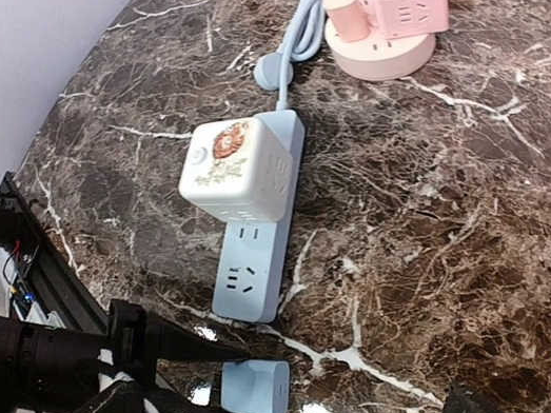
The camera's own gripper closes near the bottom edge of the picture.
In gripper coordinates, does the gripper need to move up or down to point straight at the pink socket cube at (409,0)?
Up
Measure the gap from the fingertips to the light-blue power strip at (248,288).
16.6 cm
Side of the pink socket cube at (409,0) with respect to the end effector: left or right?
Right
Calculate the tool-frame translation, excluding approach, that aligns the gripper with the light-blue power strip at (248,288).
Left: 3.2 cm and down: 6.4 cm
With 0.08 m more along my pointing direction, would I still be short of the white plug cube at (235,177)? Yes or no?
Yes
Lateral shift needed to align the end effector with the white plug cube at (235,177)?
Left: 3.4 cm
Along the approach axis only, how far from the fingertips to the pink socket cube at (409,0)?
21.9 cm
